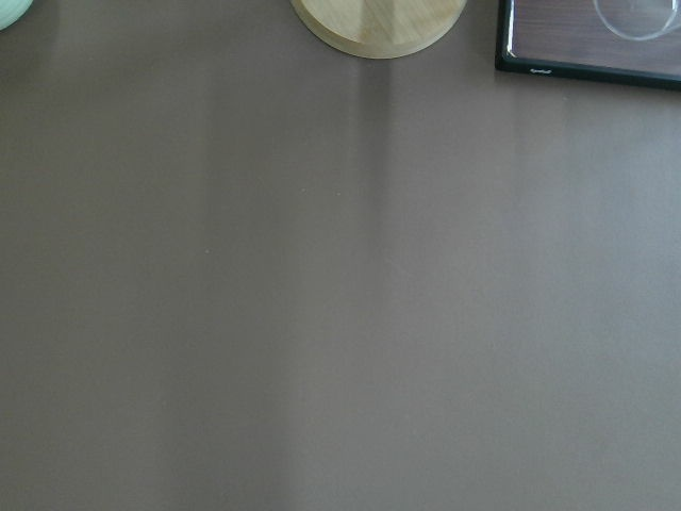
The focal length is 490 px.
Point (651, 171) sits 0.39 m from the camera.
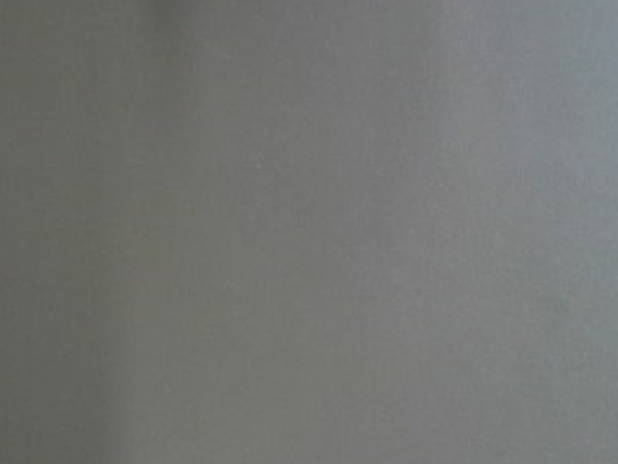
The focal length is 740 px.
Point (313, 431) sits 0.34 m from the camera.
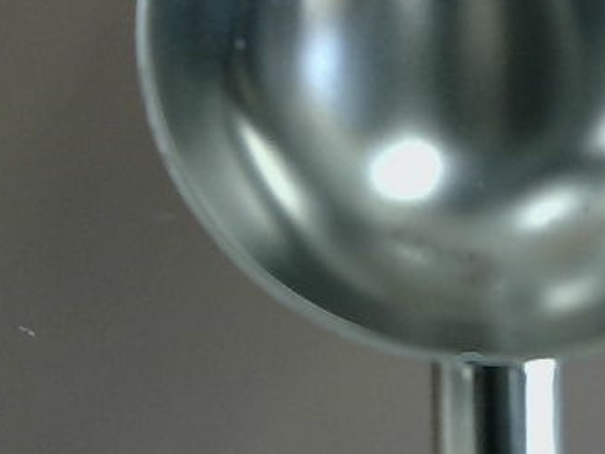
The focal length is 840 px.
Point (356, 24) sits 0.13 m from the camera.
